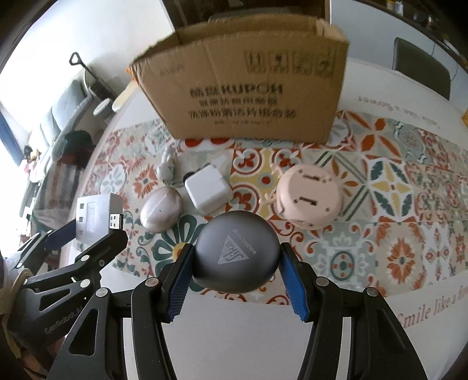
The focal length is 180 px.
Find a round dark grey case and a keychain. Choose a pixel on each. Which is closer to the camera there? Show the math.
Round dark grey case: at (235, 251), depth: about 9.8 cm
Keychain: at (167, 166), depth: about 22.7 cm
Depths: 9.8 < 22.7
Closer: round dark grey case
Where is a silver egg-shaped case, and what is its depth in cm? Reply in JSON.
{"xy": [161, 209], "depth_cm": 19.6}
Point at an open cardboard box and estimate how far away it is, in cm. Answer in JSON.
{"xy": [242, 84], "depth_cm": 15.3}
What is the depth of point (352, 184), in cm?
19.1
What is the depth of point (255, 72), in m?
0.137
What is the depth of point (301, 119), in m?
0.182
